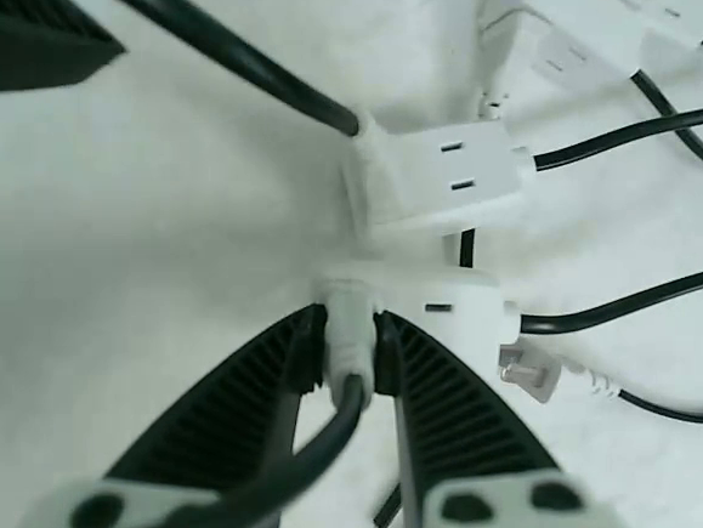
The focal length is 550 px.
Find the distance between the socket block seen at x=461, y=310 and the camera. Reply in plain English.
The socket block seen at x=461, y=310 appears at a camera distance of 14.8 cm.

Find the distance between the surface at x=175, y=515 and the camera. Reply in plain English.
The surface at x=175, y=515 appears at a camera distance of 7.3 cm.

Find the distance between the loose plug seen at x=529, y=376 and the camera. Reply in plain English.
The loose plug seen at x=529, y=376 appears at a camera distance of 17.8 cm.

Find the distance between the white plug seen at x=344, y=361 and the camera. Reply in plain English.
The white plug seen at x=344, y=361 appears at a camera distance of 11.9 cm.

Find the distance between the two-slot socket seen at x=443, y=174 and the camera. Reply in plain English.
The two-slot socket seen at x=443, y=174 appears at a camera distance of 15.5 cm.

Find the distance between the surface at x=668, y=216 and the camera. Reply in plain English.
The surface at x=668, y=216 appears at a camera distance of 20.9 cm.

